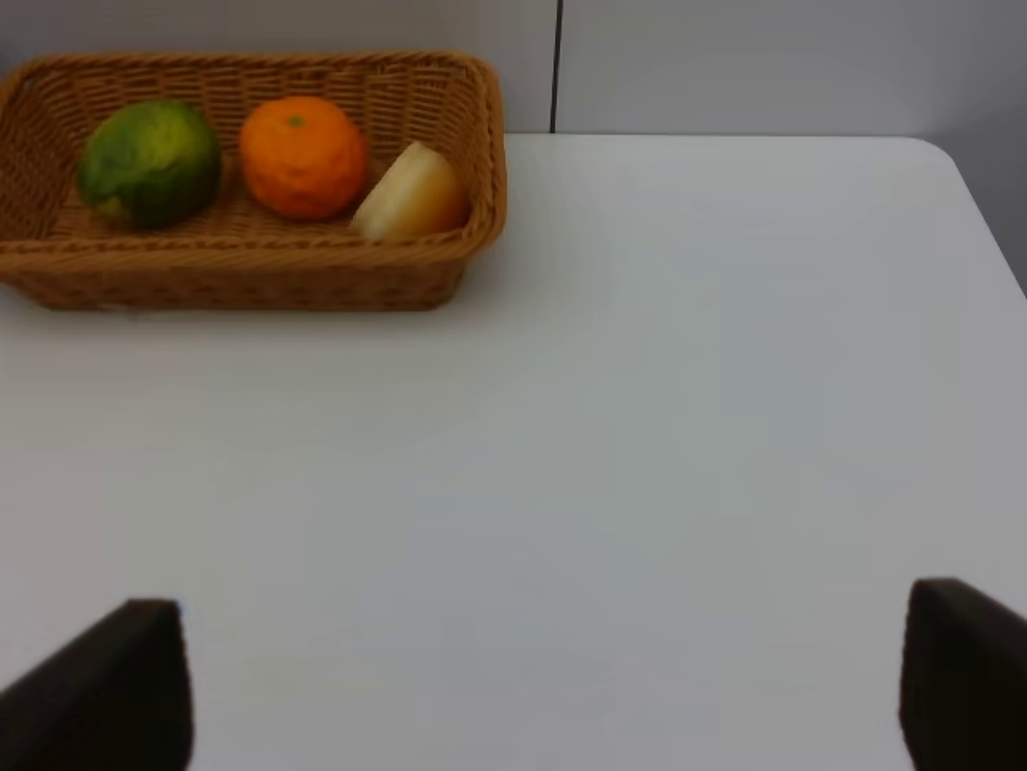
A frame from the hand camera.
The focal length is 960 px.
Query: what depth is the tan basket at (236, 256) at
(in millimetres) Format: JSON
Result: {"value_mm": 475}
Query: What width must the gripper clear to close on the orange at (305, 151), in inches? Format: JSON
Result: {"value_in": 2.8}
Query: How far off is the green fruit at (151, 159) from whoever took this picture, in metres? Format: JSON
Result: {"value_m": 0.527}
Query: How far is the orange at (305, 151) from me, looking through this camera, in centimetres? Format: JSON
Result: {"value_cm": 54.5}
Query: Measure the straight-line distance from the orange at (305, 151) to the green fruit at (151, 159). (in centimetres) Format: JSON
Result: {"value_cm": 8.1}
